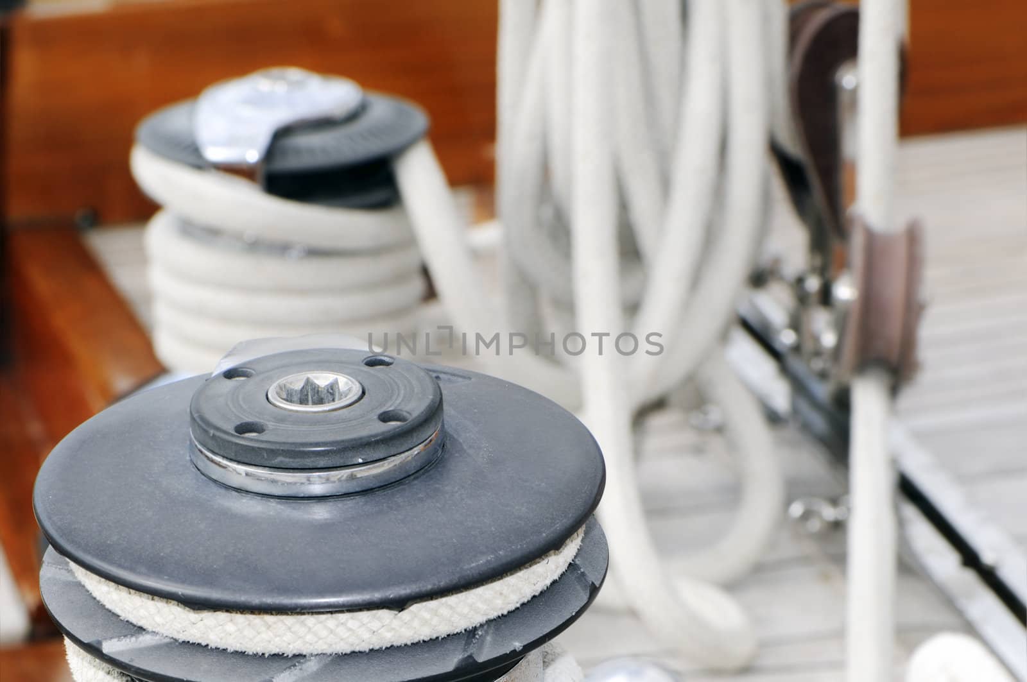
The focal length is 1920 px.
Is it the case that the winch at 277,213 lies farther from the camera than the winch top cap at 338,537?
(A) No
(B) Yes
B
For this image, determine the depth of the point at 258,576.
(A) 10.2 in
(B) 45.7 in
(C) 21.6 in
C
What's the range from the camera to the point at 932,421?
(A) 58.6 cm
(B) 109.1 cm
B
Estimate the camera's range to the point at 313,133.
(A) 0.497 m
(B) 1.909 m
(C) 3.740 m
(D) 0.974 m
D
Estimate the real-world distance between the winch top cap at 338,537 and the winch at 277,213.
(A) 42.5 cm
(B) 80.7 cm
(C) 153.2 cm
A
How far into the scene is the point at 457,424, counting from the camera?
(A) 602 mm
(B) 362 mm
A
